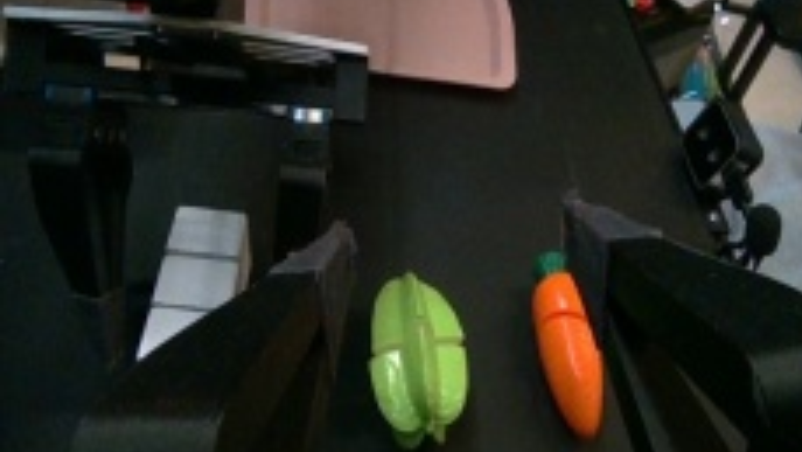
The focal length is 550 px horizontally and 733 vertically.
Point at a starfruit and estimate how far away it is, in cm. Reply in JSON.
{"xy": [418, 366], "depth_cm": 25.8}
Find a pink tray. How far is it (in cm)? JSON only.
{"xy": [422, 8], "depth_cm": 48.7}
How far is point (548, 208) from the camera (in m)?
0.398
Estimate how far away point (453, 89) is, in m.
0.445
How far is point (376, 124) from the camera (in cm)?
40.7
